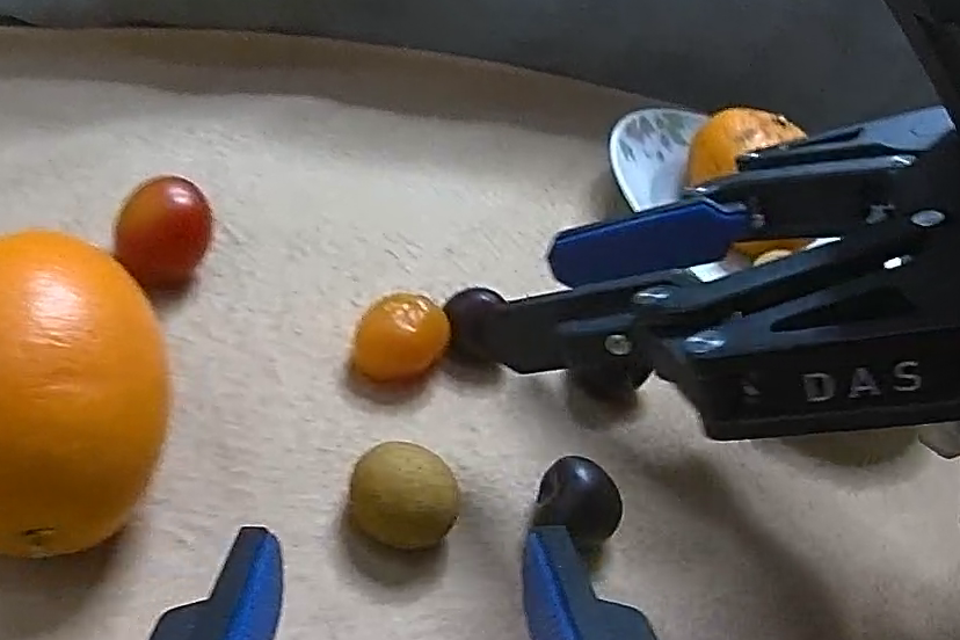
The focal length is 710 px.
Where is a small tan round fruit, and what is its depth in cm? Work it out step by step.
Pixel: (401, 494)
Edges: (351, 482), (459, 509)
Apparent span = √((459 − 351)² + (509 − 482)²) = 111 px
True span ≈ 2.6 cm
Depth = focal length × true span / apparent span = 710 × 2.6 / 111 = 16.6 cm
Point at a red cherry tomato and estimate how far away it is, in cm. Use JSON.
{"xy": [162, 227], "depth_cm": 19.4}
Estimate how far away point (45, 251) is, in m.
0.14
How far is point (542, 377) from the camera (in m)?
0.22
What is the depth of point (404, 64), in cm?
30.5
